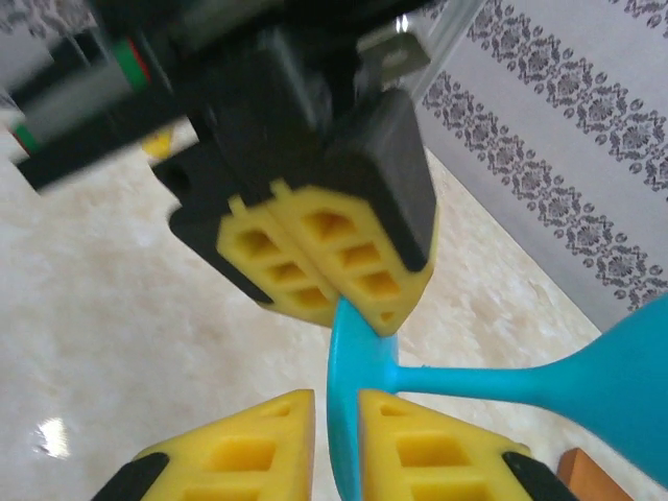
Operator: Find the distance between point (152, 65) and the camera.
1) 7.0 centimeters
2) 4.2 centimeters
3) 19.3 centimeters
4) 11.6 centimeters
Robot: 1)
Operator: Find the distance between point (429, 148) and the camera.
1) 112.0 centimeters
2) 77.2 centimeters
Robot: 2)
Operator: What's farther from the viewpoint: point (273, 286) or point (534, 325)?
1) point (534, 325)
2) point (273, 286)
Robot: 1)
Operator: In three-dimensional space, how far apart are point (290, 137) and point (552, 234)?
1) 46.0 centimeters
2) 66.6 centimeters
Robot: 2)
Operator: Report the depth value at point (143, 291).
1) 79.6 centimeters
2) 49.7 centimeters
3) 127.3 centimeters
4) 31.1 centimeters
Robot: 4)
Operator: How far are point (273, 286) and point (534, 325) from each other?
1) 90.2 centimeters
2) 49.4 centimeters
Robot: 2)
Operator: How much distance separates the camera from point (290, 137)?
1) 12.5 centimeters
2) 7.1 centimeters
Robot: 2)
